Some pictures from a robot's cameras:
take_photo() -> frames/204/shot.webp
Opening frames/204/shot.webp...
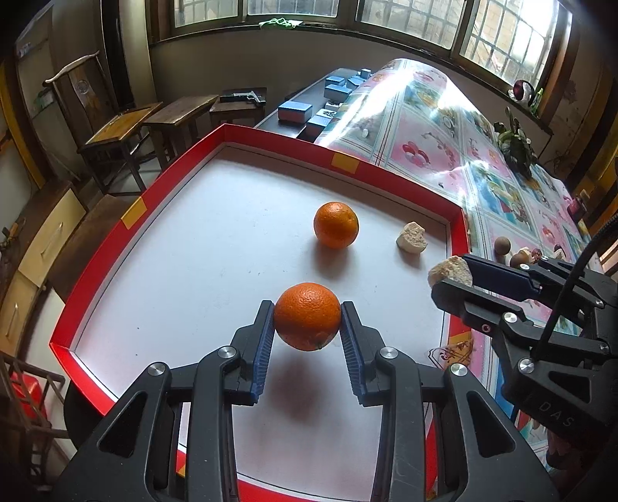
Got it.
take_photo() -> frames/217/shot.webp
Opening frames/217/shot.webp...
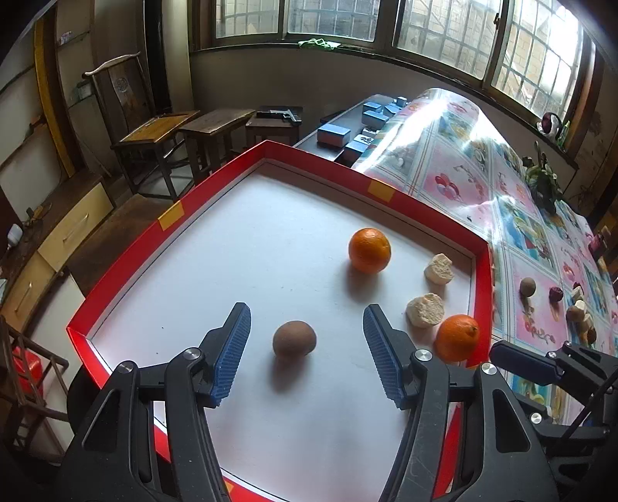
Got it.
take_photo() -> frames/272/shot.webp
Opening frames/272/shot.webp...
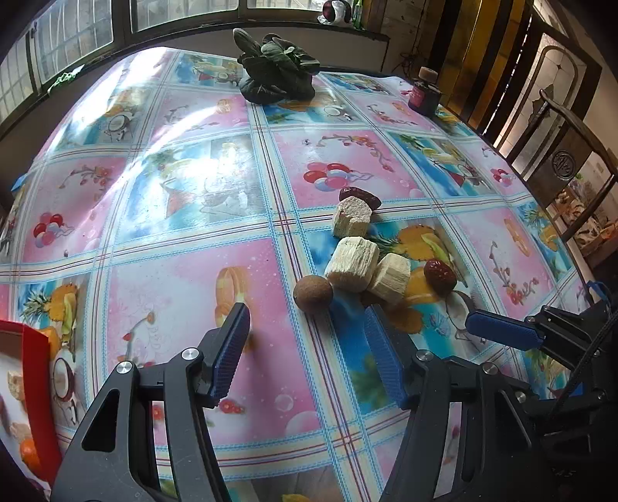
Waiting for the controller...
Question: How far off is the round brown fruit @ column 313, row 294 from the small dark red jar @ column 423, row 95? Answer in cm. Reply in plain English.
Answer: About 42.1 cm, straight-line.

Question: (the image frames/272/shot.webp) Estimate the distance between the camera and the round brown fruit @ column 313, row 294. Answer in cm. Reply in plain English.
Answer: Roughly 12.4 cm.

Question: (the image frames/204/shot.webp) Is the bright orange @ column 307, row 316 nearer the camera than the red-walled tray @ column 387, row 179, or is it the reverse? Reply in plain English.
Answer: The bright orange is in front.

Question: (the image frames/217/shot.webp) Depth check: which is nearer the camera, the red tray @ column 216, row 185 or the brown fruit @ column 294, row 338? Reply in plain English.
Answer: The brown fruit sits closer.

